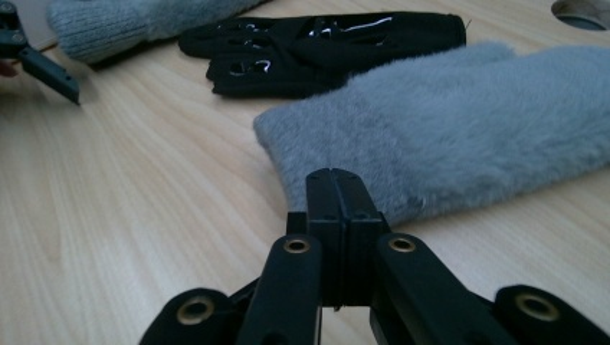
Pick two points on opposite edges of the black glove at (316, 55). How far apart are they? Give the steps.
Actual size: about 16.2 cm
Endpoints: (212, 59), (441, 51)
Size in the image = sqrt((441 - 212)^2 + (59 - 51)^2) = 229 px
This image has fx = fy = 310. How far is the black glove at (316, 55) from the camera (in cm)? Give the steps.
Distance = focal length * actual size / size in the image = 310 * 16.2 / 229 = 21.9 cm
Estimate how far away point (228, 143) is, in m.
0.203
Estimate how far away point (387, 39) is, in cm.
22.4
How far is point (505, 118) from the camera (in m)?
0.156
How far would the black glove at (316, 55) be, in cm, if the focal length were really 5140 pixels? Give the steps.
Distance = focal length * actual size / size in the image = 5140 * 16.2 / 229 = 363.6 cm
